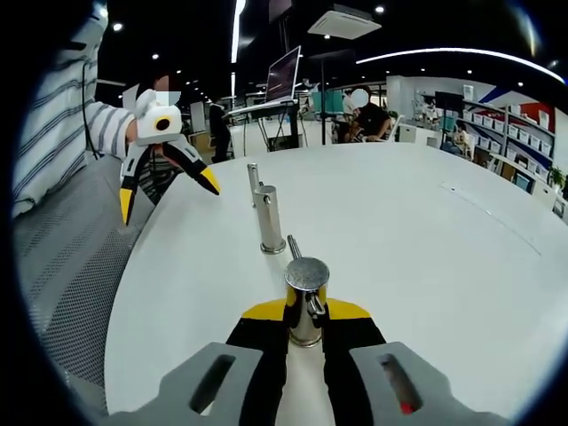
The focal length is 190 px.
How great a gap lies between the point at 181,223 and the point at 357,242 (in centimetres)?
24.6

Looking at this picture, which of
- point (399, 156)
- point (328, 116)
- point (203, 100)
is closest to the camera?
point (399, 156)

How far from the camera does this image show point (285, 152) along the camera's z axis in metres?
0.583

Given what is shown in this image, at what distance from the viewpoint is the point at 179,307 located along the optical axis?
124 millimetres

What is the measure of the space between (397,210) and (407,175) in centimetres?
18.9

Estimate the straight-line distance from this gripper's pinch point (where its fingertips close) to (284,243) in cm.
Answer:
7.4

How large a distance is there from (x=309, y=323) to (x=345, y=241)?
115 mm

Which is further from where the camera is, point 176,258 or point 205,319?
point 176,258

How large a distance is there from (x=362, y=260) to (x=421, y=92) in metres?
6.179

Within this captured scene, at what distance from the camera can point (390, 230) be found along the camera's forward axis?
0.205 metres

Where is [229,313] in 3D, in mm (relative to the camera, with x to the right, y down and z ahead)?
(-53, 75, 125)

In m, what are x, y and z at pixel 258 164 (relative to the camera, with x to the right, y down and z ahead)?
(-0.102, -0.137, 0.477)

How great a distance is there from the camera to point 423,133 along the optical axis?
100.91 inches

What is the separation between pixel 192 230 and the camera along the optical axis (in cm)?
22.8

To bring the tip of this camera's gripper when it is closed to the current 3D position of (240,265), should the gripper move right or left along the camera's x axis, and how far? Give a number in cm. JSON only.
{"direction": "left", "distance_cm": 5.8}

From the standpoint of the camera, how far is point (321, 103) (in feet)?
5.195

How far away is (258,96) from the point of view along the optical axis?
182.88 inches

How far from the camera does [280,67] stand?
2.131 ft

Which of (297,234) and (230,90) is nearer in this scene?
(297,234)

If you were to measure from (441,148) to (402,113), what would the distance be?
244.0 cm

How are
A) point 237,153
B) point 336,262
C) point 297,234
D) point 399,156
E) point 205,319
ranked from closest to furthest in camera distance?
1. point 205,319
2. point 336,262
3. point 297,234
4. point 399,156
5. point 237,153

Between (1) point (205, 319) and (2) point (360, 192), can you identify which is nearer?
(1) point (205, 319)

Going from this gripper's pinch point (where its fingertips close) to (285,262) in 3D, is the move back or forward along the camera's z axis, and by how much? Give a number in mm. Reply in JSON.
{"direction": "forward", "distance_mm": 48}

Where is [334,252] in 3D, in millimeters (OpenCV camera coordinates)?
(36, 35, 180)

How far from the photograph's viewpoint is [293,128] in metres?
0.833

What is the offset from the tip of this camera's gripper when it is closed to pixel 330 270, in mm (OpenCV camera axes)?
(26, -14, 36)

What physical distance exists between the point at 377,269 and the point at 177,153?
1.065ft
